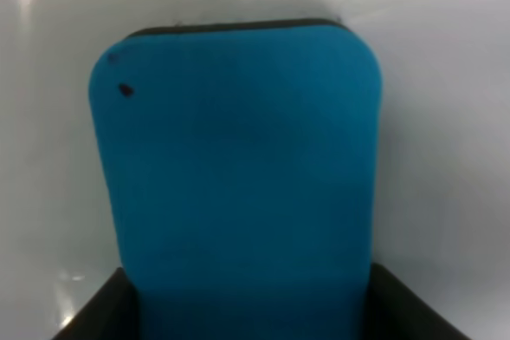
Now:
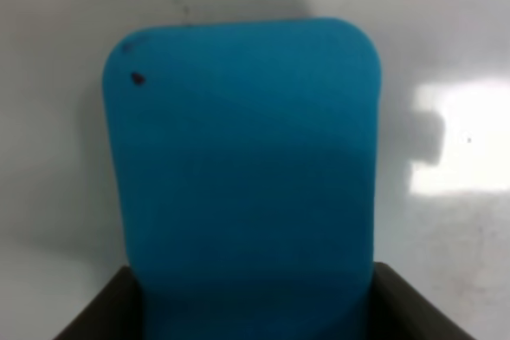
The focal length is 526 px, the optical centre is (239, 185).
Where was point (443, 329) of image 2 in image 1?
on the gripper
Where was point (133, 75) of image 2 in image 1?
moved
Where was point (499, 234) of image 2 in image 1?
out of view
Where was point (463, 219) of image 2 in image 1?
out of view
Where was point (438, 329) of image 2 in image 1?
on the gripper
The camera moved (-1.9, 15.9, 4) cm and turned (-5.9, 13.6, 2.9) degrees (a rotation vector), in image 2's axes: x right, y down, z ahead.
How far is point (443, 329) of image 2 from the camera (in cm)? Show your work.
Match in image 1: it moves with the camera, so can't triangulate
Estimated depth ≈ 10.1 cm
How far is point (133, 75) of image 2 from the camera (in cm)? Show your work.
Match in image 1: it moved, so can't triangulate
Estimated depth ≈ 10.0 cm
